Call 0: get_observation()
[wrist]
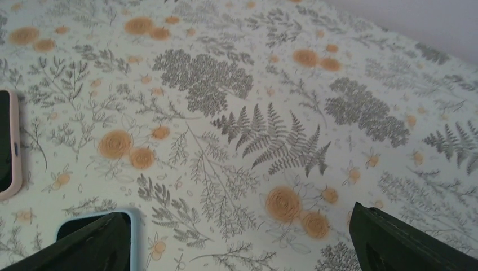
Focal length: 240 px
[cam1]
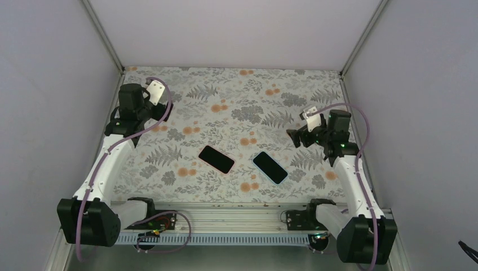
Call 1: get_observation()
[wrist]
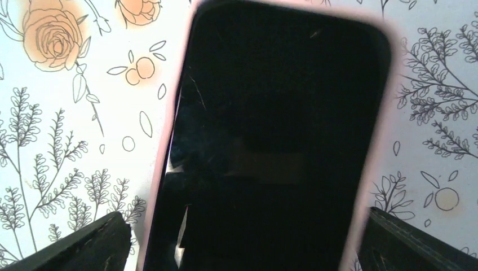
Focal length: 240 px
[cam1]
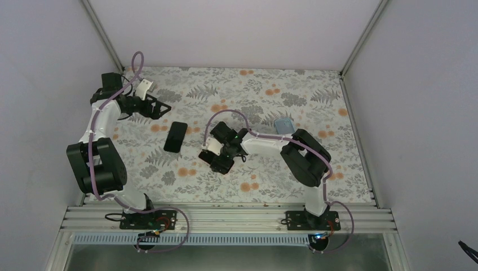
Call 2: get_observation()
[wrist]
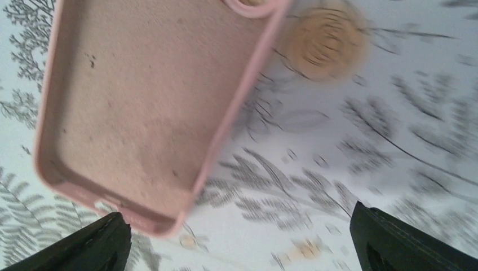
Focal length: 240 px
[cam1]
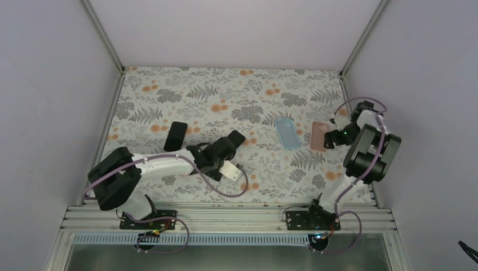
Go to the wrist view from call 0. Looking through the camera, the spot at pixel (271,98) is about 0.344 metres away.
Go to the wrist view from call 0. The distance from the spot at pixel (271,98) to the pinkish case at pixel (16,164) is 0.314 metres.
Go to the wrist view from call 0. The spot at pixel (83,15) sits 0.404 metres from the camera.
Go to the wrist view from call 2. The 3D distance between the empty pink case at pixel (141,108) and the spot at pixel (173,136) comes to 0.020 metres.
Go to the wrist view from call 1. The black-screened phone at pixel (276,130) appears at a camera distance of 0.092 metres.
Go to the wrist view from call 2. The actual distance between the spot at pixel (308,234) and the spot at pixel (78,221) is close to 0.128 metres.
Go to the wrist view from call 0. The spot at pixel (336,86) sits 0.362 metres from the camera.
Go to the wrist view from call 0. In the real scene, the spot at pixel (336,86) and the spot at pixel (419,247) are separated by 0.331 metres, point to point.
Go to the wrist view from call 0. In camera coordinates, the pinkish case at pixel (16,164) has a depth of 0.266 metres.
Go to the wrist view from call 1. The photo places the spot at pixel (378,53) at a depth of 0.091 metres.
